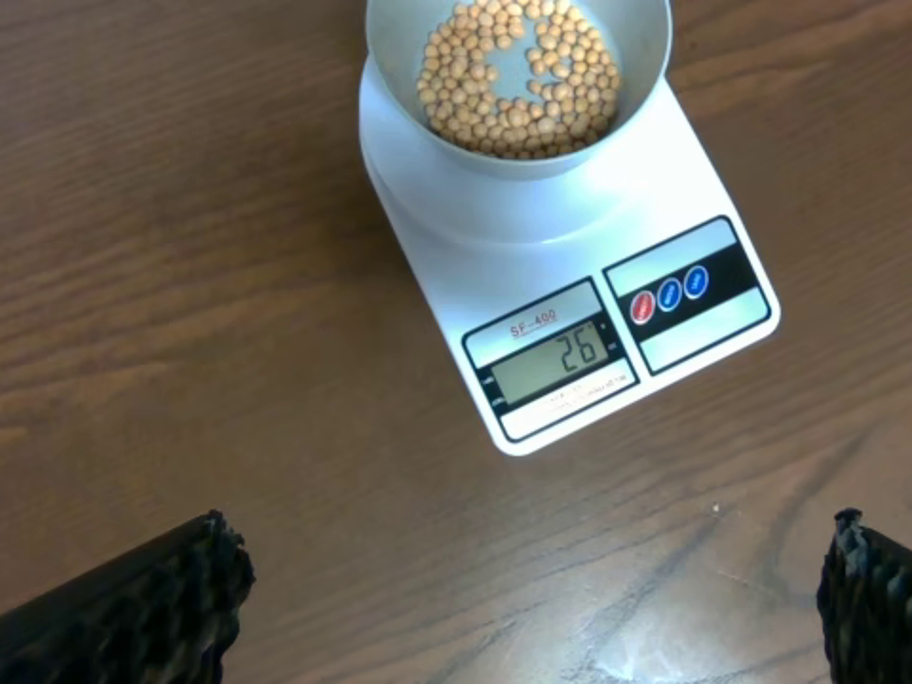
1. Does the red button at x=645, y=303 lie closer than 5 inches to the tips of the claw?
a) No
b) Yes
a)
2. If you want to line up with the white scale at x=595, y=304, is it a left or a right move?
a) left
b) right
b)
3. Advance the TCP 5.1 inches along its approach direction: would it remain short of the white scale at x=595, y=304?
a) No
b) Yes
b)
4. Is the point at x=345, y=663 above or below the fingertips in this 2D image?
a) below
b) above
a)
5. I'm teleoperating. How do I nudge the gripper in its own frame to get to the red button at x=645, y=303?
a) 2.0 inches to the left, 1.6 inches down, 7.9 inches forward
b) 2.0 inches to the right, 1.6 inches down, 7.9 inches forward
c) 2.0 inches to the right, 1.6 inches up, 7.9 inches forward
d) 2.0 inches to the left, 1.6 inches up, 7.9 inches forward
b)
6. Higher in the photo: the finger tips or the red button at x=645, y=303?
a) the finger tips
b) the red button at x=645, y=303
b)
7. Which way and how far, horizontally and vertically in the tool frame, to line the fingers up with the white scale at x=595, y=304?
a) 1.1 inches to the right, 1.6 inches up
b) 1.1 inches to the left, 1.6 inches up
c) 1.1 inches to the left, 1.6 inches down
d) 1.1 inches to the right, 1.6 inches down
d)
